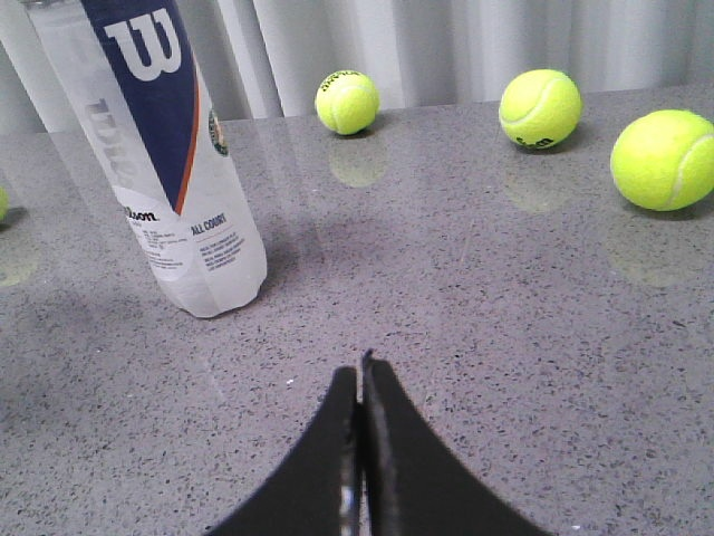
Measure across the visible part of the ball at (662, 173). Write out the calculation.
Physical size ≈ 6.6 cm
Endpoints: (662, 109), (662, 210)
Size in pixels = 210 − 109 = 101 px
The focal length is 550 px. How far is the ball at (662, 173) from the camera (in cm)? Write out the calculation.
Distance = focal length × physical size / size in pixels = 550 × 6.6 / 101 = 35.9 cm
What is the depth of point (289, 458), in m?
0.079
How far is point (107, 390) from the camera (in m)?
0.334
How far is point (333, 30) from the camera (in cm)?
65.1
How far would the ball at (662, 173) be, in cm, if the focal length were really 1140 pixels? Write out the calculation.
Distance = focal length × physical size / size in pixels = 1140 × 6.6 / 101 = 74.5 cm
